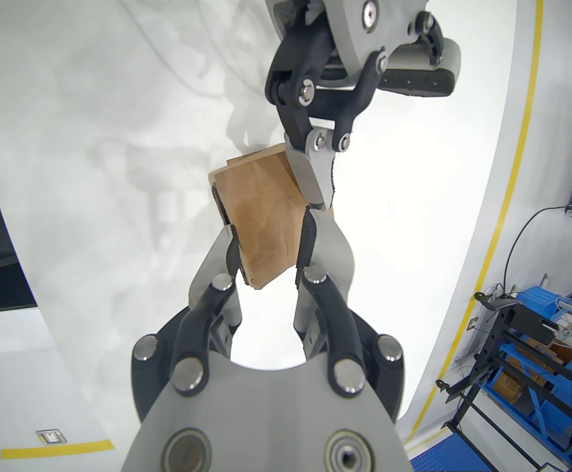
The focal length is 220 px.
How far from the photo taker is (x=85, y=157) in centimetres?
18.1

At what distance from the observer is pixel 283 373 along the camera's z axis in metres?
0.058

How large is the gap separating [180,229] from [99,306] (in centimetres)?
12.3

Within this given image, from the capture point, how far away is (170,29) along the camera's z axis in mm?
166

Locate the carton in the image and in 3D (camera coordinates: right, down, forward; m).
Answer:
(259, 192), at (-0.009, -0.022, 0.134)

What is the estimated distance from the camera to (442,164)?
0.904 ft

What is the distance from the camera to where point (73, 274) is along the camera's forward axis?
0.208m

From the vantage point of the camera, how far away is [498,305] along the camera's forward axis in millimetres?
1470

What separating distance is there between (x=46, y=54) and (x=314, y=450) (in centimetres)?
28.4

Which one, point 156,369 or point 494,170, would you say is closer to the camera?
point 156,369

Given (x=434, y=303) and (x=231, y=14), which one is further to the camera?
(x=434, y=303)

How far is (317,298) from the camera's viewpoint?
0.077 metres

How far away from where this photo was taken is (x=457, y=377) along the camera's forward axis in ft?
6.741

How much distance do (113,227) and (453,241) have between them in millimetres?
466

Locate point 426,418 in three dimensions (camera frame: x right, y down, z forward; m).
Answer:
(1.760, 2.176, 2.214)

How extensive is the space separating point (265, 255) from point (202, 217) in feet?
0.365

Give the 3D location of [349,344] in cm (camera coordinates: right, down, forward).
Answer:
(2.3, 3.5, 6.3)

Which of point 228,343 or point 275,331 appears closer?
point 228,343
